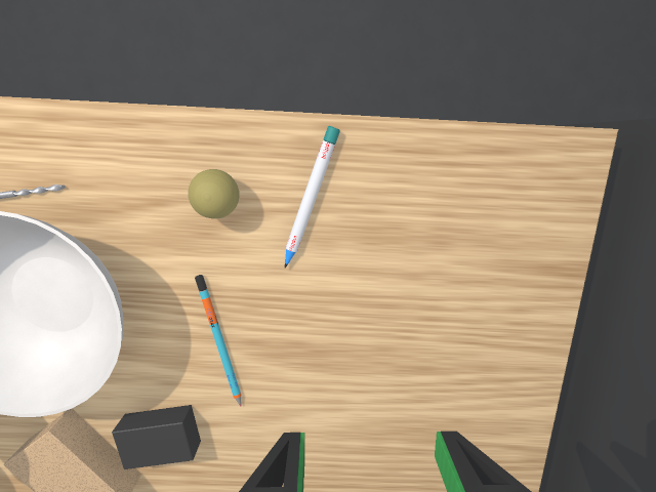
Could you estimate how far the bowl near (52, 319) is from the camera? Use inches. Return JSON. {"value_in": 14.4}
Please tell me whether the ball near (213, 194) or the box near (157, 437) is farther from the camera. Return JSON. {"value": "box"}
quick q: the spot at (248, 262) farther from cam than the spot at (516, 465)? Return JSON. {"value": false}
